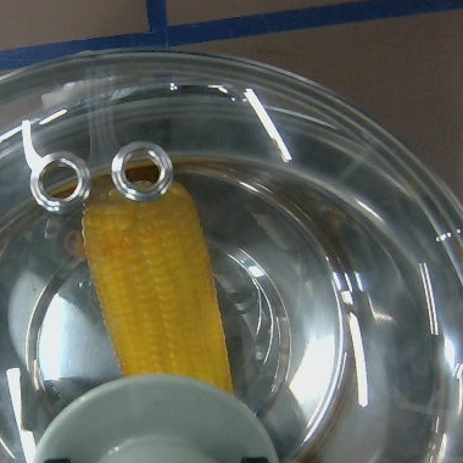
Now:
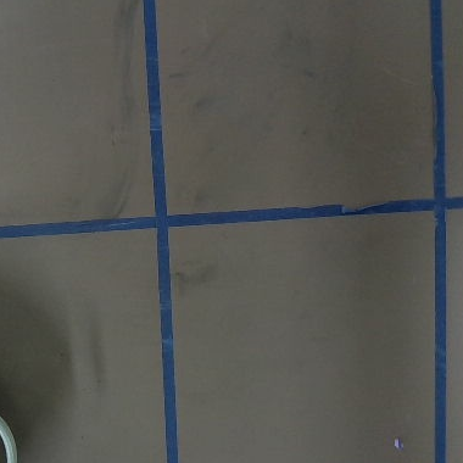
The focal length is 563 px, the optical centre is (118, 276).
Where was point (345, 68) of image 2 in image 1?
out of view
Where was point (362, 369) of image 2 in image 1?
out of view
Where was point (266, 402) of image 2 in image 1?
out of view
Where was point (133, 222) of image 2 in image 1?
out of view
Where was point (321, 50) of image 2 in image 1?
out of view
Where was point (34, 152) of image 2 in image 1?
out of view
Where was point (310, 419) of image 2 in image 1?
out of view
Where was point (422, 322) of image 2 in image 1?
out of view
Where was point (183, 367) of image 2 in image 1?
out of view
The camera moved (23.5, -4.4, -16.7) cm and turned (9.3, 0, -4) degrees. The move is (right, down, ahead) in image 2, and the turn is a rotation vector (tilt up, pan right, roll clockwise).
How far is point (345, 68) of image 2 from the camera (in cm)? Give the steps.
Match in image 1: out of view, so can't triangulate
Estimated depth ≈ 46.6 cm
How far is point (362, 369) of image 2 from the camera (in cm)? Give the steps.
Match in image 1: out of view, so can't triangulate
Estimated depth ≈ 49.0 cm
